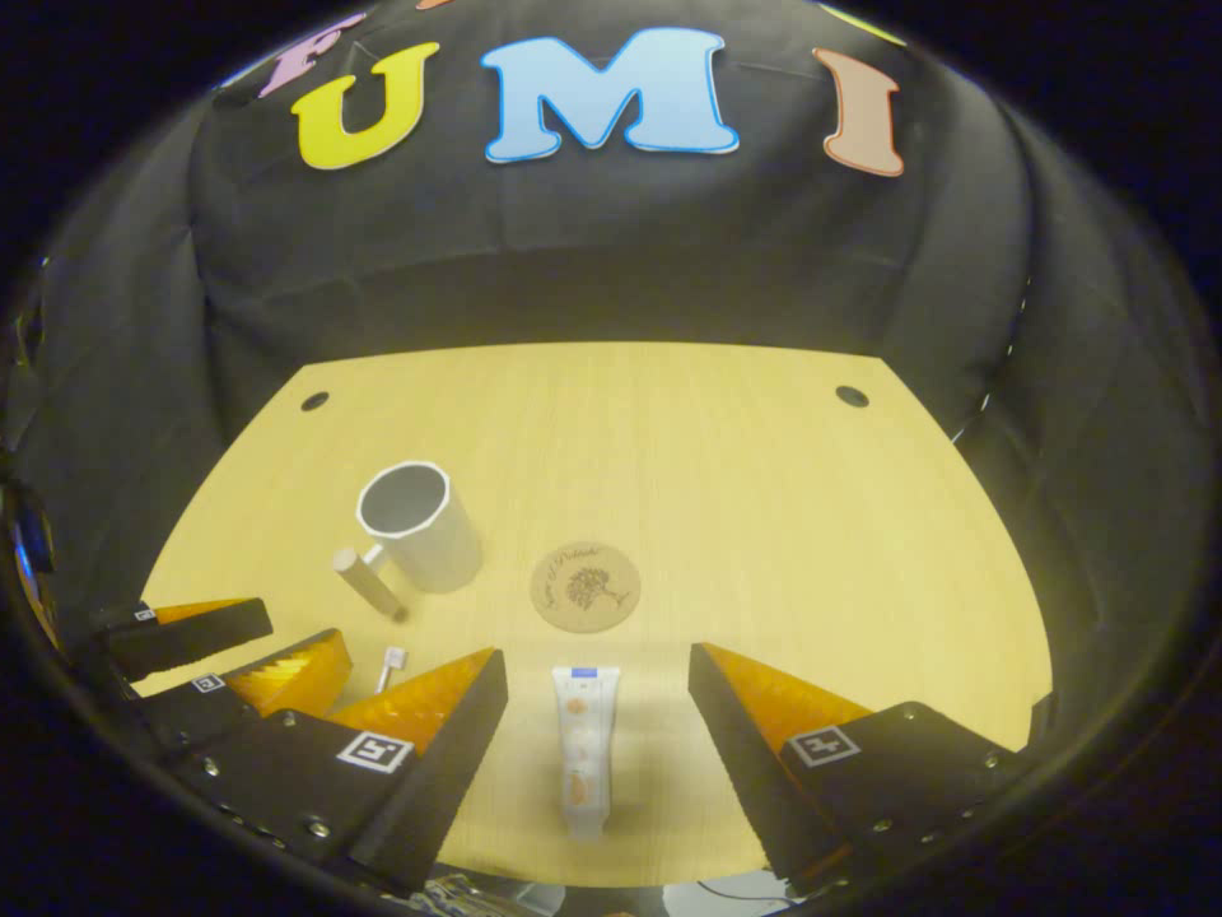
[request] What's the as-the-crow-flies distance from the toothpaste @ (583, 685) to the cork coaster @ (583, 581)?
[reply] 10.3 cm
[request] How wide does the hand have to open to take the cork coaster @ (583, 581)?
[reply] 9.2 cm
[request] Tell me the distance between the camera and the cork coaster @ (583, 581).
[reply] 33.6 cm
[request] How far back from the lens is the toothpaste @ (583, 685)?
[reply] 26.4 cm
